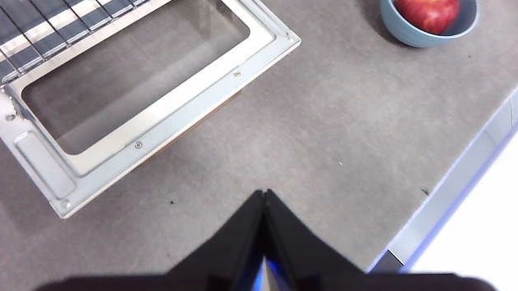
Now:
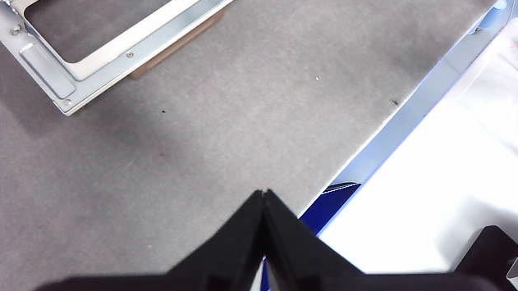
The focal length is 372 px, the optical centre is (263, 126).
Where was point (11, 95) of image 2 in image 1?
[3, 182]
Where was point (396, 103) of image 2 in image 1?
[427, 193]
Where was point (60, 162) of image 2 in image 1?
[54, 265]
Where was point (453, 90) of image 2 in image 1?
[487, 178]
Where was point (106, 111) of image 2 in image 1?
[108, 202]
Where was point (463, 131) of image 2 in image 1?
[499, 226]
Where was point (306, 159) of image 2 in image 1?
hidden
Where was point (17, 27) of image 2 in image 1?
[13, 111]
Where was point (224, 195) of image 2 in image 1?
out of view
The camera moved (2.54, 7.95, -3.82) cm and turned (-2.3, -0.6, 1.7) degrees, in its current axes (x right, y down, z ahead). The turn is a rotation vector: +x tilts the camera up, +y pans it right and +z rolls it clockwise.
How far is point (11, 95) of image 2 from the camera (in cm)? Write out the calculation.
In image 1: (3, 182)
Lens distortion: small
Corrected for the turn = (3, 182) rotated by (2.3, 0.6, -1.7) degrees = (12, 174)
Shift in y = 174 - 95 = 79 px
Pixels from centre = 174 - 126 = 48 px
Depth = (focal length * move down - pixels from centre * move ahead) / shift = (372 * 7.95 - 48 * (-3.82)) / 79 = (2957.4 - (-183.36)) / 79 = 3140.76 / 79 = 39.8 cm
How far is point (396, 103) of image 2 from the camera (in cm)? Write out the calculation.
In image 1: (427, 193)
Lens distortion: small
Corrected for the turn = (427, 193) rotated by (2.3, 0.6, -1.7) degrees = (432, 173)
Shift in y = 173 - 103 = 70 px
Pixels from centre = 173 - 126 = 47 px
Depth = (focal length * move down - pixels from centre * move ahead) / shift = (372 * 7.95 - 47 * (-3.82)) / 70 = (2957.4 - (-179.54)) / 70 = 3136.94 / 70 = 44.8 cm
